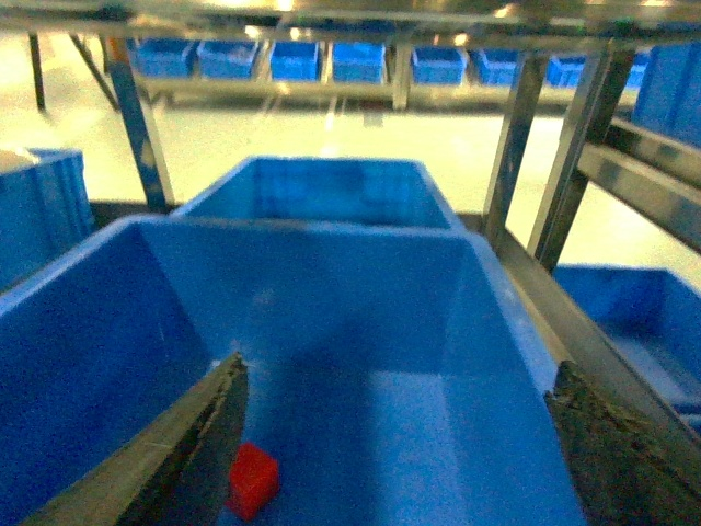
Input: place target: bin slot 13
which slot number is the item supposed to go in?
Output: slot 13
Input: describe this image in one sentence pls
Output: A gripper's two dark, blurry fingers reach into a blue bin holding a small red block, with more blue bins and metal racking behind.
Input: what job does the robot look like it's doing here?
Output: picking an item from a bin
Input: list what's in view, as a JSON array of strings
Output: ["red block", "blue bins", "metal racking", "gripper fingers"]
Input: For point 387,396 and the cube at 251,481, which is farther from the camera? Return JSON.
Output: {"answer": "point 387,396"}
